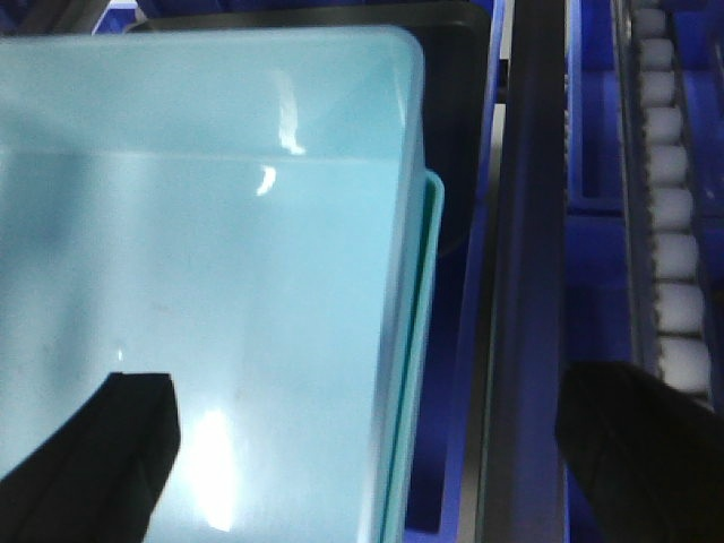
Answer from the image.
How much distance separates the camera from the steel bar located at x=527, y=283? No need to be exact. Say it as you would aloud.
thirteen inches
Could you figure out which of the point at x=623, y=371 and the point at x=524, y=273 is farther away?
the point at x=524, y=273
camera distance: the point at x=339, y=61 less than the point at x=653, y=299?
yes
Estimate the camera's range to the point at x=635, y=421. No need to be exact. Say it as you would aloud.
four inches
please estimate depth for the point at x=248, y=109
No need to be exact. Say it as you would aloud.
ten inches
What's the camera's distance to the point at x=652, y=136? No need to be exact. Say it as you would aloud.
sixteen inches
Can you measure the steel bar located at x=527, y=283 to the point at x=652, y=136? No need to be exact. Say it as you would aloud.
seven inches
